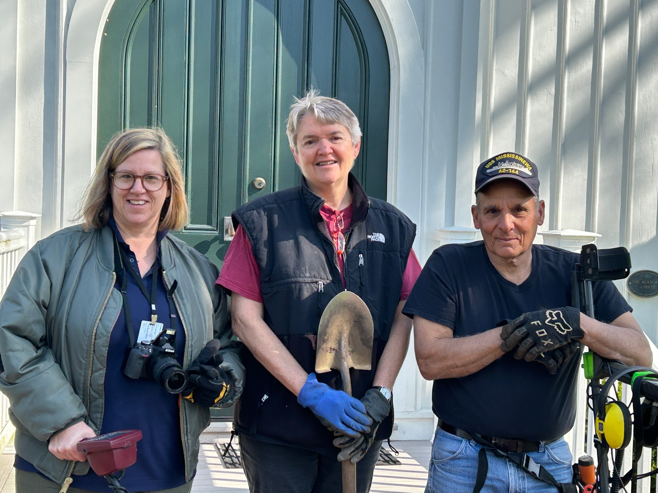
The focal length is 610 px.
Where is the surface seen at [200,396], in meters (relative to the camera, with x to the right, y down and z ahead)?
(-0.39, 0.46, 1.86)

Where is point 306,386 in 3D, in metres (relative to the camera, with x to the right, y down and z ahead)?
(-0.07, 0.44, 1.92)

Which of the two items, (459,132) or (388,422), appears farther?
(459,132)

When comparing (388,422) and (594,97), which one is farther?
(594,97)

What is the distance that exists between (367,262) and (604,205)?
2.51 metres

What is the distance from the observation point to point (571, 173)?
155 inches

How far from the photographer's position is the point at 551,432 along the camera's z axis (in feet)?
5.85

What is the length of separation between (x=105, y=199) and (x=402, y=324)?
42.7 inches

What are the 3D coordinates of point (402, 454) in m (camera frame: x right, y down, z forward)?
(0.46, 1.31, 3.83)

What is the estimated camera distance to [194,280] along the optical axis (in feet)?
6.69

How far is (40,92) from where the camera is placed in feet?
12.1

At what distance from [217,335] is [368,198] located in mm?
722

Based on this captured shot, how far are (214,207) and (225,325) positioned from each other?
6.17 feet

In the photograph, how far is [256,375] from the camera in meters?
2.05

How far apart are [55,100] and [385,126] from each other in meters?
2.09

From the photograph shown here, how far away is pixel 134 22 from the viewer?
12.5 feet

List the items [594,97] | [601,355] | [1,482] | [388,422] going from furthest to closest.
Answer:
[594,97], [1,482], [388,422], [601,355]

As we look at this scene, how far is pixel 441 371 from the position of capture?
180 centimetres

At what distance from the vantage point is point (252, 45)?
394 centimetres

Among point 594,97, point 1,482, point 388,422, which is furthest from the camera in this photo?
point 594,97

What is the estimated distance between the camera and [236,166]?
3.98 metres

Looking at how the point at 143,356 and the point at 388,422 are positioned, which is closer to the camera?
the point at 143,356

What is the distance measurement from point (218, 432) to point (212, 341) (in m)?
2.17
